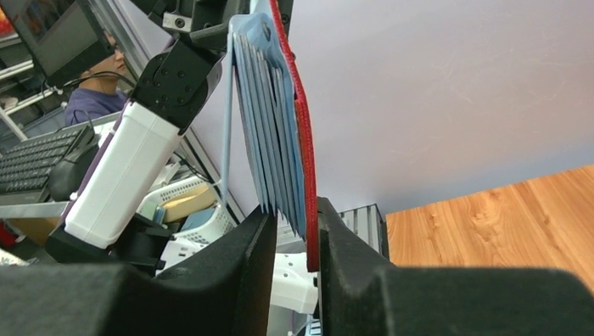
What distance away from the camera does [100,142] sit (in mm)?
591

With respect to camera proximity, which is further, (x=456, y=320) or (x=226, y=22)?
(x=226, y=22)

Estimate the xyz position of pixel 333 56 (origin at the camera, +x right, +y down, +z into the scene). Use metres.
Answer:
(0.065, -0.195, 0.629)

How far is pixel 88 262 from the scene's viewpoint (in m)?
0.393

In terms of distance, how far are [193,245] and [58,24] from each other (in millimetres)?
402

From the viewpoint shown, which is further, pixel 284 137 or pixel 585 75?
pixel 585 75

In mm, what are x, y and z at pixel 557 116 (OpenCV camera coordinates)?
(458, -90, 615)

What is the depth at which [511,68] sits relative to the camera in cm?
59.1

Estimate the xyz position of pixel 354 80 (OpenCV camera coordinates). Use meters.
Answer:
(0.103, -0.157, 0.645)

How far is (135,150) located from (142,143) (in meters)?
0.011

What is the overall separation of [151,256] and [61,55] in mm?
408

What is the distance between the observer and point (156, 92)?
12.75 inches

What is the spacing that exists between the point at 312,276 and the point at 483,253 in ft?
0.966

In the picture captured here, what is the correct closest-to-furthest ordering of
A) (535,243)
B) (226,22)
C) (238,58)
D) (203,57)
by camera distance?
(238,58) → (226,22) → (203,57) → (535,243)

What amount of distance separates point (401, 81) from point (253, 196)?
38.9 centimetres

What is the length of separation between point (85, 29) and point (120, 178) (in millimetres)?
283

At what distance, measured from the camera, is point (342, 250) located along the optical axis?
0.090 metres

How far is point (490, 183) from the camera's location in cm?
69.7

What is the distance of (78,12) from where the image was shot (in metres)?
0.504

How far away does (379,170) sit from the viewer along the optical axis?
0.731 m

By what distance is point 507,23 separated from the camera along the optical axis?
55.8 centimetres

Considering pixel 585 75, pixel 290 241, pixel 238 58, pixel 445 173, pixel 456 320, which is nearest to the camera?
pixel 456 320

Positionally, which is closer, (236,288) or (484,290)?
(484,290)
